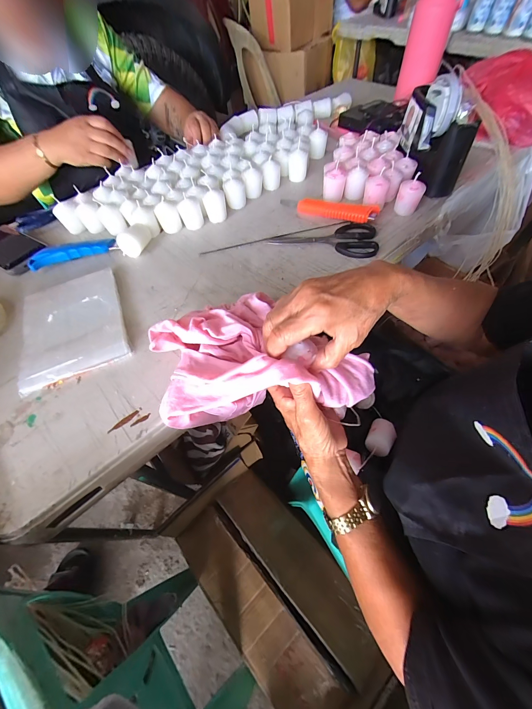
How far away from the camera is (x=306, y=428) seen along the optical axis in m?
0.268

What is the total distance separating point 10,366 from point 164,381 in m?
0.207

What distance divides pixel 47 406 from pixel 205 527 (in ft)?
1.680

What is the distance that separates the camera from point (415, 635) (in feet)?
0.715

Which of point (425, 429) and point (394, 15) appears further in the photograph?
point (394, 15)

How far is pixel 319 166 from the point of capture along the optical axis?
582mm

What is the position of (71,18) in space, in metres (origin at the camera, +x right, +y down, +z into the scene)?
(-0.472, -0.817, 0.681)

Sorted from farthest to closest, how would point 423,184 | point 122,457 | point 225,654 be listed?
1. point 225,654
2. point 423,184
3. point 122,457

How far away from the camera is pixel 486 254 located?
2.084ft

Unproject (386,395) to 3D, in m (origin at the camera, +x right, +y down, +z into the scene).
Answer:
(0.205, 0.070, 0.478)

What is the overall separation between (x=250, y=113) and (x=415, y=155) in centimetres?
41.9

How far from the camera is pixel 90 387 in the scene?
332 mm

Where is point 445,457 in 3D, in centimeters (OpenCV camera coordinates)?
(14.1, 8.1, 21.9)

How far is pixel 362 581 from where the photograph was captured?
261mm

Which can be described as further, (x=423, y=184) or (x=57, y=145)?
(x=57, y=145)

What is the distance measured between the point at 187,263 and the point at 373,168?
35.9 centimetres

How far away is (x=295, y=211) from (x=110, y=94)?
1.973 ft

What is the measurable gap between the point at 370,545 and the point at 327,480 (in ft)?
0.227

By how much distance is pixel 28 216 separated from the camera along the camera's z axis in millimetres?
567

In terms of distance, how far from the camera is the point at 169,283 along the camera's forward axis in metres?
0.426

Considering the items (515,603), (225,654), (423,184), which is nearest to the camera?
(515,603)

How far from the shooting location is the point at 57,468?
28.5 centimetres

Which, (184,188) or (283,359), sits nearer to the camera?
(283,359)
